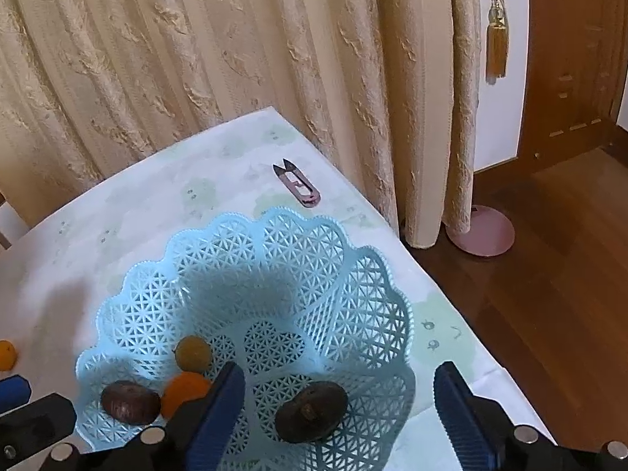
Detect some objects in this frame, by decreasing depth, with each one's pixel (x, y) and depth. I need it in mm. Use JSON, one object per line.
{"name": "pink round base", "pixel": [491, 233], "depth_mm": 1172}
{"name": "gold curtain tassel", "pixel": [497, 41], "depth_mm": 765}
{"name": "small brown fruit", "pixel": [193, 353], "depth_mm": 207}
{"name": "orange fruit", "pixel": [184, 387], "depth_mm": 178}
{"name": "small brown fruit", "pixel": [130, 402], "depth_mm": 165}
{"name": "small brown fruit", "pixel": [320, 407], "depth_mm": 161}

